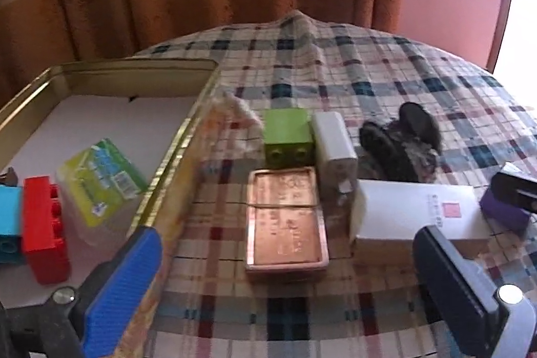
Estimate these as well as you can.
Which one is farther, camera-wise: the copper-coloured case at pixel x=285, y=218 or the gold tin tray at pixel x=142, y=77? gold tin tray
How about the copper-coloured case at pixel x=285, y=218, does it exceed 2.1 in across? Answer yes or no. no
